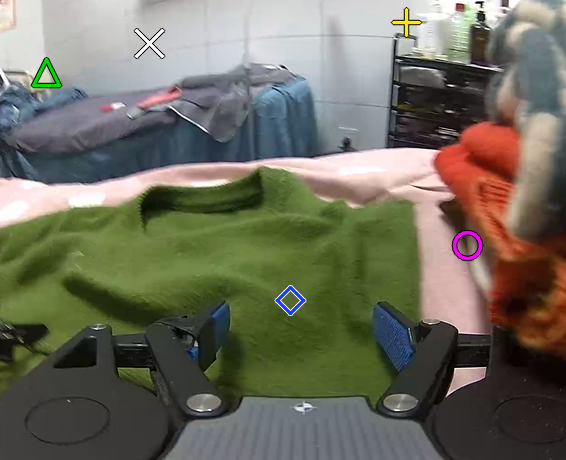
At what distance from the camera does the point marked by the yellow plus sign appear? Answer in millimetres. 1056
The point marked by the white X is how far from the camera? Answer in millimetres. 1530
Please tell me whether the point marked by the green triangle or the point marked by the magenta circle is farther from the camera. point marked by the green triangle
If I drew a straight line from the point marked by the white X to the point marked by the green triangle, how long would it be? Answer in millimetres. 1195
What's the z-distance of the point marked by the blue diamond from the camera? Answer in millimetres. 188
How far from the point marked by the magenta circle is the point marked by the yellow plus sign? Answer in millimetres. 1234
